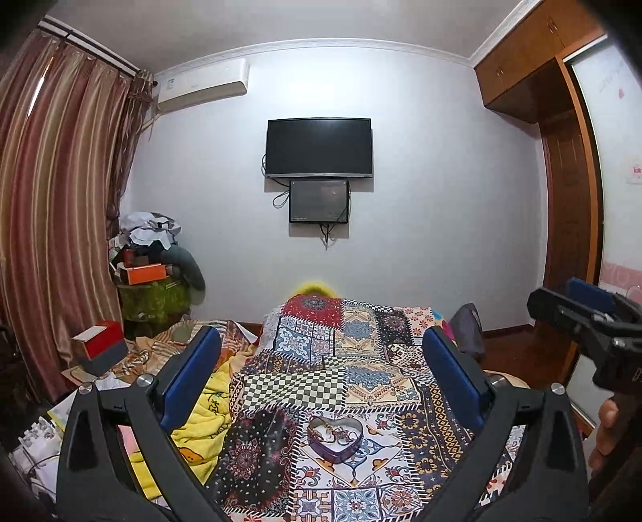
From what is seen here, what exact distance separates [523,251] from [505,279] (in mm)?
315

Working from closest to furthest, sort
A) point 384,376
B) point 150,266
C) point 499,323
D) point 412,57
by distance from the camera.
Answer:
point 384,376
point 150,266
point 412,57
point 499,323

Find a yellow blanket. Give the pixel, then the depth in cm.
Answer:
[204, 418], 45.1 cm

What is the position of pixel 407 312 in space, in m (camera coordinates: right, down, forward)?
(0.381, 0.241, 1.044)

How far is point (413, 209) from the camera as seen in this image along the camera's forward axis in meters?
1.633

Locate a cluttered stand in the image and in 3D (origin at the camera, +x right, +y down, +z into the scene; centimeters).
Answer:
(157, 276), at (-107.0, 11.6, 133.6)

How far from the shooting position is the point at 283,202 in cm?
166.5

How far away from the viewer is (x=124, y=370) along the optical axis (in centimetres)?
63.1

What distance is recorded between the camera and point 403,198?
162.6 centimetres

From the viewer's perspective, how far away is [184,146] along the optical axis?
162.2 centimetres

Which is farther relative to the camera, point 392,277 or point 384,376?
point 392,277

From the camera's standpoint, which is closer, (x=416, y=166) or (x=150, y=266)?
(x=150, y=266)

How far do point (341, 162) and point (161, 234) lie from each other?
1328 millimetres

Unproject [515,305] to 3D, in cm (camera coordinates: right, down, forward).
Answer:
(176.2, 42.3, 170.2)

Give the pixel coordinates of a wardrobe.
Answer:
[569, 180]

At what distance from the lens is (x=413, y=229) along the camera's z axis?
1653 mm

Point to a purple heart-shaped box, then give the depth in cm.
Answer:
(336,438), 34.7 cm

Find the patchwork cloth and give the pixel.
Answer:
(361,361)

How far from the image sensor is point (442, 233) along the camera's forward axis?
5.402ft

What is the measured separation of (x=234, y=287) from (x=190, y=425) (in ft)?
4.642

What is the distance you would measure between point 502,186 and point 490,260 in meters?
0.625

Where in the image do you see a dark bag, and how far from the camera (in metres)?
[467,325], 1.507 metres

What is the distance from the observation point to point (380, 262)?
170.0cm
